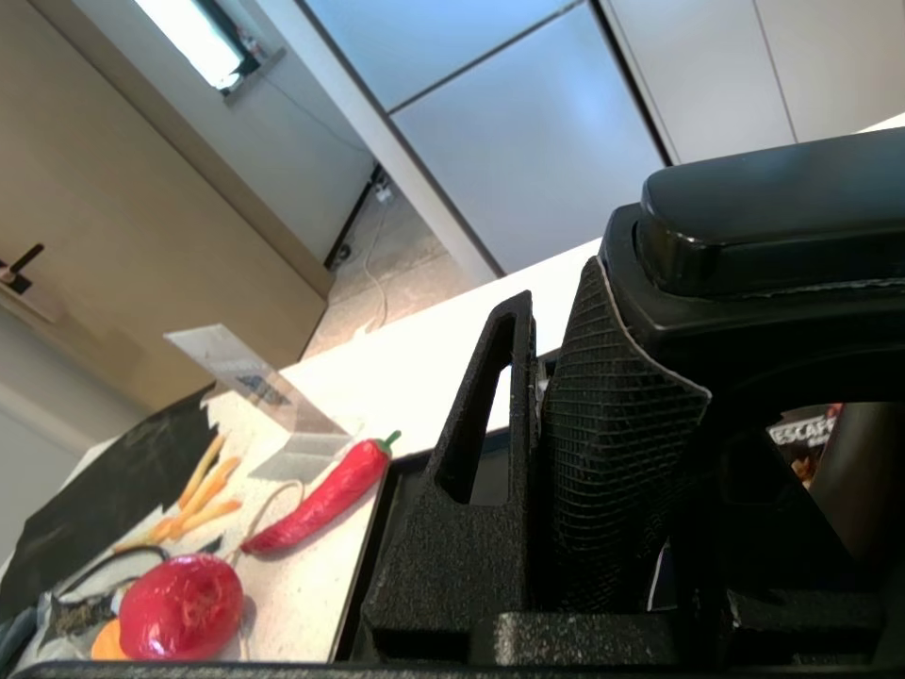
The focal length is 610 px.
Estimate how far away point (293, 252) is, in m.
3.04
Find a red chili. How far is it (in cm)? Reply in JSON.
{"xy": [321, 495], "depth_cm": 49.5}
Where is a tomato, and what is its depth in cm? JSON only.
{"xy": [180, 604], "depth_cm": 42.2}
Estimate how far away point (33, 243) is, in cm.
196.7
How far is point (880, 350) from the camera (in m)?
0.06
